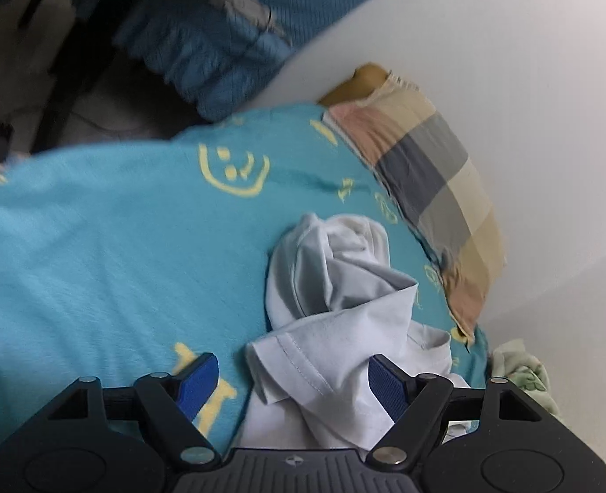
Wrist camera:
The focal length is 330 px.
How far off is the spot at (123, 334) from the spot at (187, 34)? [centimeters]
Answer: 70.1 centimeters.
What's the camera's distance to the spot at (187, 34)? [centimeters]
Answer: 58.0 centimeters.
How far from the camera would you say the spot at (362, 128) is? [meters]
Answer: 0.734 meters.
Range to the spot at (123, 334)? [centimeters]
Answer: 13.1 centimeters.
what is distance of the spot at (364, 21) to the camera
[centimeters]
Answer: 87.5 centimeters.
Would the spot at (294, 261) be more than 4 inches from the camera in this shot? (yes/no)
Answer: Yes.
